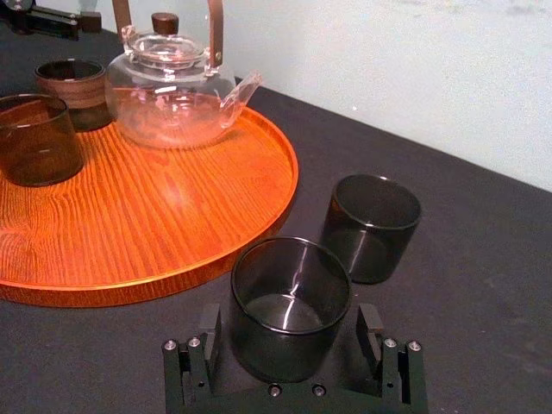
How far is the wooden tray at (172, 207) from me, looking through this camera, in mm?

300 mm.

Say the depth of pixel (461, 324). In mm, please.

240 mm.

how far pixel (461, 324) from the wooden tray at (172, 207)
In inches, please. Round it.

10 in.

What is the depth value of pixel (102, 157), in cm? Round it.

35 cm.

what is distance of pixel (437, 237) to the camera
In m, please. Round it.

0.31 m.

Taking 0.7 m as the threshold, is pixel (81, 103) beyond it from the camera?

No.

